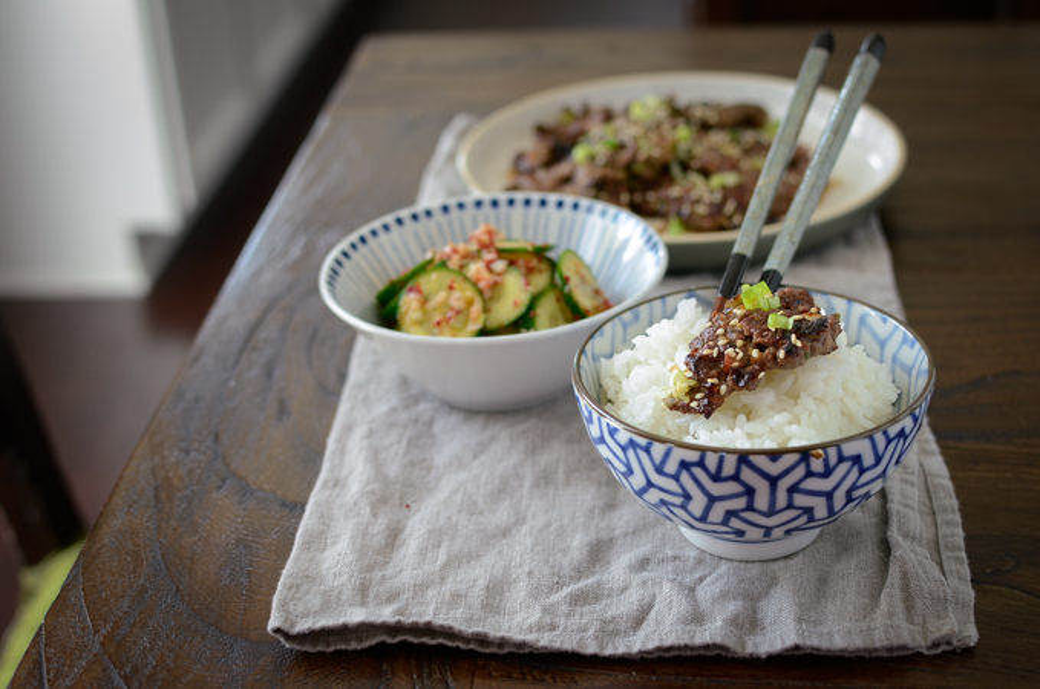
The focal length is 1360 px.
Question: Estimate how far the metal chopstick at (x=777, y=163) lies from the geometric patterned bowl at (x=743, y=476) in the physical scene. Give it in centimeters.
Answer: 14.6

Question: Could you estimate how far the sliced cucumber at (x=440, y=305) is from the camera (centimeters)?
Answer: 51.8

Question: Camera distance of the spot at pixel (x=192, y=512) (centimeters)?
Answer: 48.6

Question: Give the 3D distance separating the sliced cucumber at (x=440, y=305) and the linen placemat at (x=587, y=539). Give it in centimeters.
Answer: 11.0

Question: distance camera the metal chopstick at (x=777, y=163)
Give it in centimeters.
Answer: 50.3

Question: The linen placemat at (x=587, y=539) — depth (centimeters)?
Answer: 46.6

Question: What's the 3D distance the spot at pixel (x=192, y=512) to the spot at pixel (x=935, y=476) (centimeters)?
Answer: 26.4

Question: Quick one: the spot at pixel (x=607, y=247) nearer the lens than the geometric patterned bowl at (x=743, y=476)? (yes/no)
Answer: No

